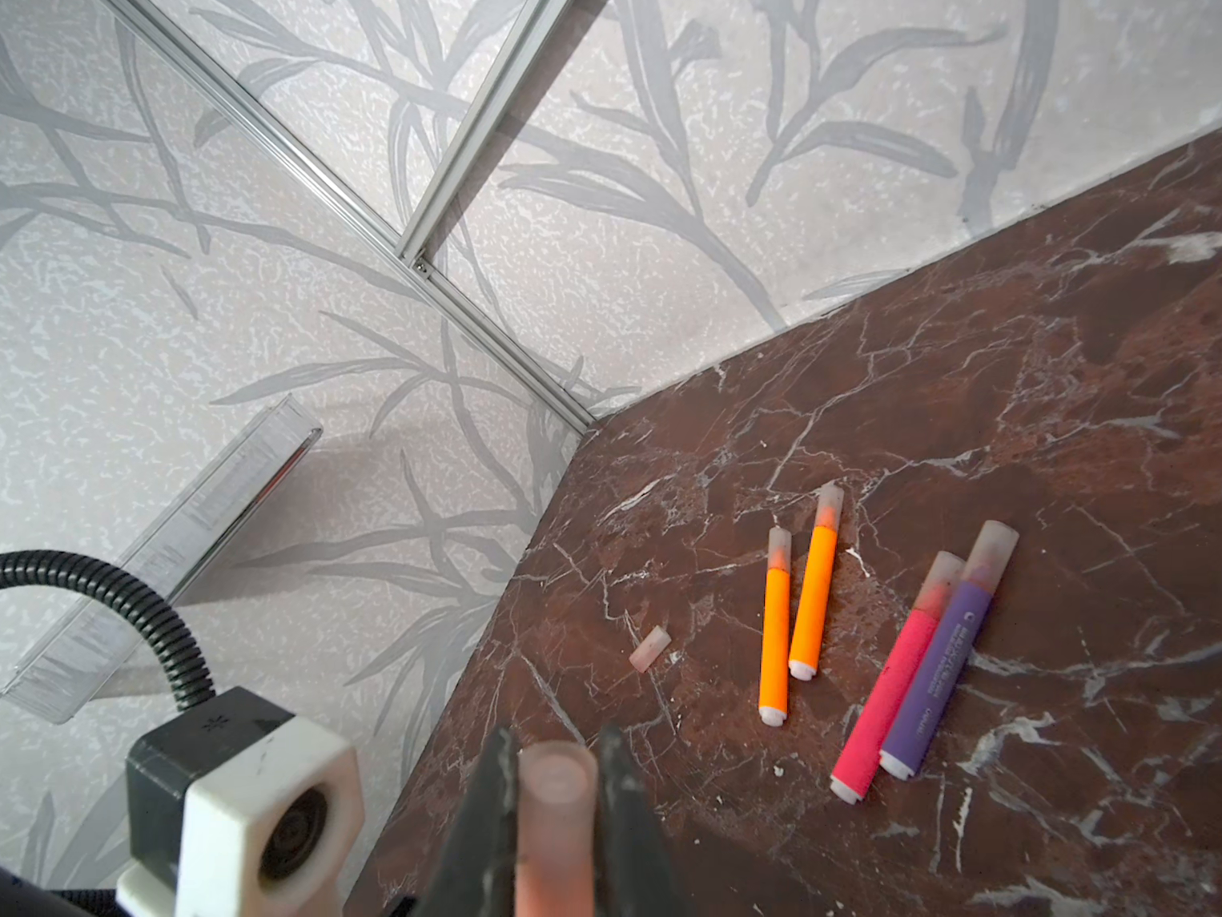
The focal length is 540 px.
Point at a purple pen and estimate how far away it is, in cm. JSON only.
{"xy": [942, 663], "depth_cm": 26.7}
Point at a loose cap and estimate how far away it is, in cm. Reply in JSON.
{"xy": [649, 649], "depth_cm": 44.2}
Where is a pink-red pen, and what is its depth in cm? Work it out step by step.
Position in the image: (893, 679)
Opposite edges: (841, 798), (957, 557)
Size in the image = √((957 − 841)² + (798 − 557)²) = 267 px
Actual size ≈ 13.3 cm
Distance = focal length × actual size / size in the image = 540 × 13.3 / 267 = 26.9 cm
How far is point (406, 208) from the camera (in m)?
0.790
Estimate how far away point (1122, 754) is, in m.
0.211
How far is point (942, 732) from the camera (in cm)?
26.0
